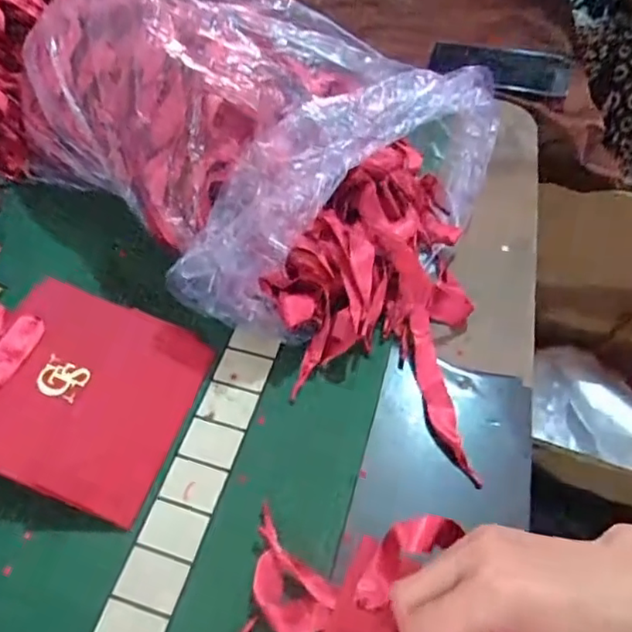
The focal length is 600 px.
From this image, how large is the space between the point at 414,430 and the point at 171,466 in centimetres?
18.6

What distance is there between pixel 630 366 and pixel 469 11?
22.34 inches

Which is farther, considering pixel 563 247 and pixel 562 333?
pixel 562 333

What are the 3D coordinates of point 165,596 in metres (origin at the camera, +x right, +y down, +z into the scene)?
(-0.091, 0.169, 0.368)

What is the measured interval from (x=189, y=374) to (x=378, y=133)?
0.750ft

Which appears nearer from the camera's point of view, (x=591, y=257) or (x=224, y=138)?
(x=224, y=138)

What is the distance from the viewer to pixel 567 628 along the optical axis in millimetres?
283

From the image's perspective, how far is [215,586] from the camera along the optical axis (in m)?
0.37

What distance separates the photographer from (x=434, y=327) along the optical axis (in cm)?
47.6

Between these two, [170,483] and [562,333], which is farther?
[562,333]

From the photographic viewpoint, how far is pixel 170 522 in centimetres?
39.1

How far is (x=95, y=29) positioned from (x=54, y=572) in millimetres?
409

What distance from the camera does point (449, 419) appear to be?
17.12 inches

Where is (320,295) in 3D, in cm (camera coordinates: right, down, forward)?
(0.3, -1.6, 45.4)

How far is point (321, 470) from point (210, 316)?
141mm

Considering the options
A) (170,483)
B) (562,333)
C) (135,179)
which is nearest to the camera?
(170,483)

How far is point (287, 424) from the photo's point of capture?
0.43 metres

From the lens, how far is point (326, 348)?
45.3cm

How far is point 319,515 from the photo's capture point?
40.6cm

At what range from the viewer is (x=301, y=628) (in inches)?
13.80

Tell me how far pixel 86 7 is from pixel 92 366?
12.12 inches

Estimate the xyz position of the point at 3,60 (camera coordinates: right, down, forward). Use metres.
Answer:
(-0.315, -0.257, 0.578)

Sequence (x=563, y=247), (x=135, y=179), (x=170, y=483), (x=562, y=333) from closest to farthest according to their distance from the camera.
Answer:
(x=170, y=483) → (x=135, y=179) → (x=563, y=247) → (x=562, y=333)
